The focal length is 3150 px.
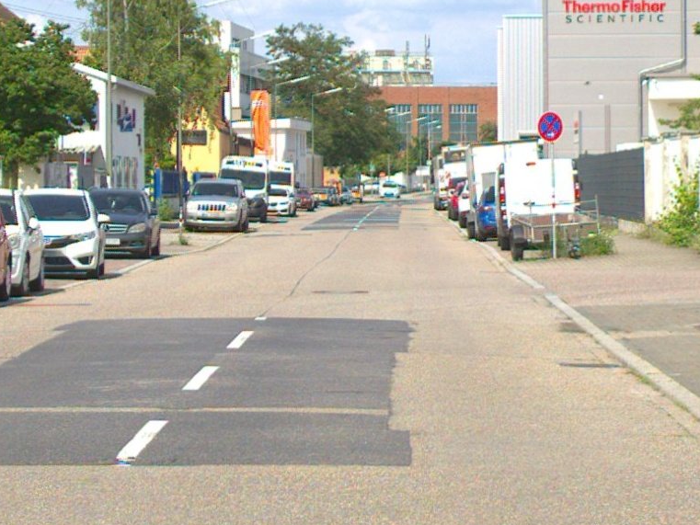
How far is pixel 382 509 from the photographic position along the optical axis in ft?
46.8

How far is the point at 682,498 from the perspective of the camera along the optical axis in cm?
1482

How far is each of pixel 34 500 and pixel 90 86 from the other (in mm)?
64907

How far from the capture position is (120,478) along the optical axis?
15.6 meters

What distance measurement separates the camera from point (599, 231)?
200ft

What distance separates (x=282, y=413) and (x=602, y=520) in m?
6.27

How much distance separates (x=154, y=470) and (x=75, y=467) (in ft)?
1.43

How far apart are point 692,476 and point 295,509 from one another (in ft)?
8.70

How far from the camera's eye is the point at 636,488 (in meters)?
15.4

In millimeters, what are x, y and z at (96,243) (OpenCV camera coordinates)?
(-4229, -319, 52554)

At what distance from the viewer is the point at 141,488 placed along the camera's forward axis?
15.1 metres

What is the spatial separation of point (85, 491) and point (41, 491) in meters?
0.21

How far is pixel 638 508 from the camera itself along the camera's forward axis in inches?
568

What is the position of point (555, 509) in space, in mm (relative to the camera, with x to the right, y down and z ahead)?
(936, 1118, 14379)

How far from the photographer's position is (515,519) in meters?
13.9

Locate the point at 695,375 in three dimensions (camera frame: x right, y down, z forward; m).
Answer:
(2.73, 0.88, 24.92)

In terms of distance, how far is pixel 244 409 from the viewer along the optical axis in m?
20.3
